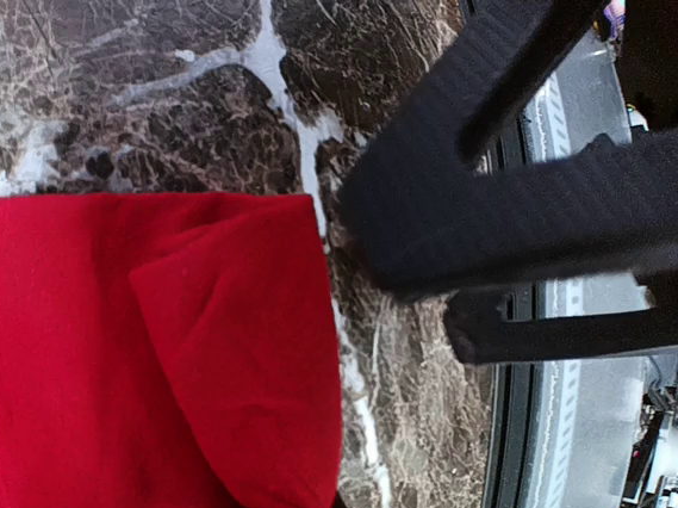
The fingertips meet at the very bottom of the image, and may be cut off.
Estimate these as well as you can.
1. Work out how far left or right the red socks at (95, 394) is from the claw. Report lengths in cm. Count right as positive.
-3.8
2. From the camera, how far is the red socks at (95, 394) in cm?
6.9
3. in my own camera frame should I move up or down so I'm pointing straight at the red socks at (95, 394)
up
